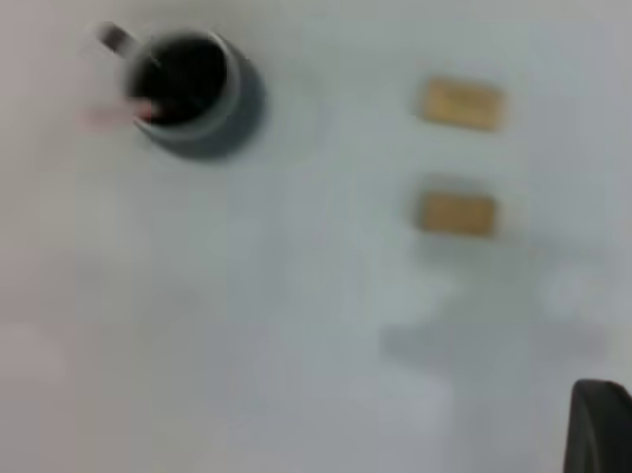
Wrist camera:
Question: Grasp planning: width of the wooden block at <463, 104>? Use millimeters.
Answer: That'd be about 35 mm.

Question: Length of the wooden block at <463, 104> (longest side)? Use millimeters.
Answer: Maybe 61 mm.

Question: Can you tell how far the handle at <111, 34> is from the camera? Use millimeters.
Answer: Depth: 575 mm.

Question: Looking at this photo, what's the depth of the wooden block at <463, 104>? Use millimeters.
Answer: 574 mm or so.

